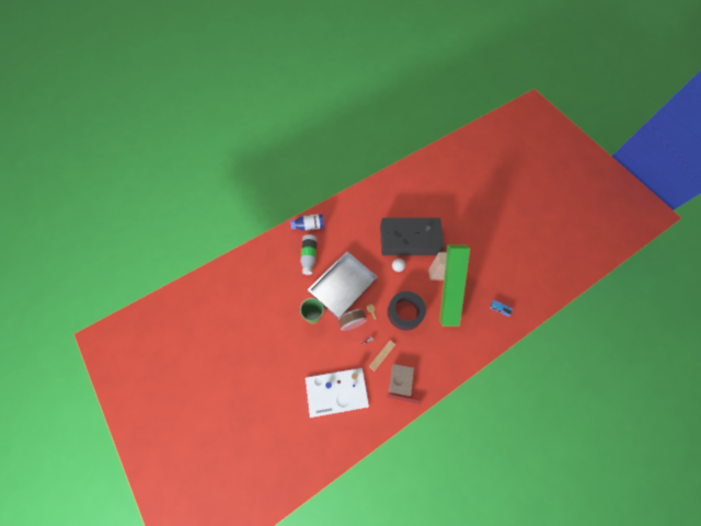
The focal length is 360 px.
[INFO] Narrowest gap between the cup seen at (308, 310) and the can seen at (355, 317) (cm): 5.0 cm
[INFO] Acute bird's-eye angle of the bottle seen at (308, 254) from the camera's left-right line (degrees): 89 degrees
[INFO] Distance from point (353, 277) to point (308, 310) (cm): 18.2 cm
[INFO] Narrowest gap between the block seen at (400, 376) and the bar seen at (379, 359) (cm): 3.0 cm
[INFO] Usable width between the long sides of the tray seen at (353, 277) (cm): 12.5 cm
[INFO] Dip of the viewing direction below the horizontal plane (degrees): 67 degrees
